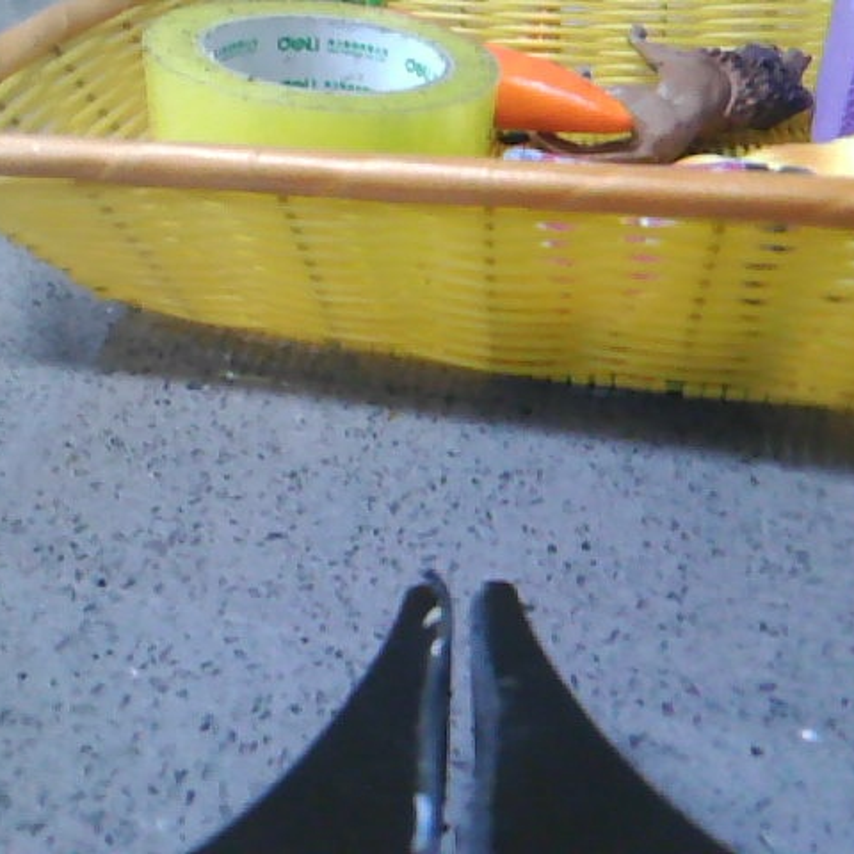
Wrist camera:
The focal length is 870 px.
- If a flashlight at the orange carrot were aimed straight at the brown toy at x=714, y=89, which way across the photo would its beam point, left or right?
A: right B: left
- A
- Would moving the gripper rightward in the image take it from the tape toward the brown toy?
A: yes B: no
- A
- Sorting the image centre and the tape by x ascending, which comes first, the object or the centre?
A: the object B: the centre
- A
